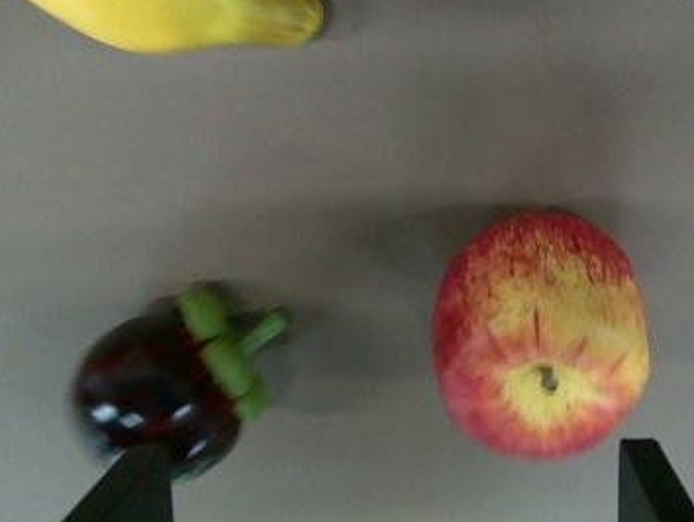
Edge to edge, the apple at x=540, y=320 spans 6.5 centimetres.
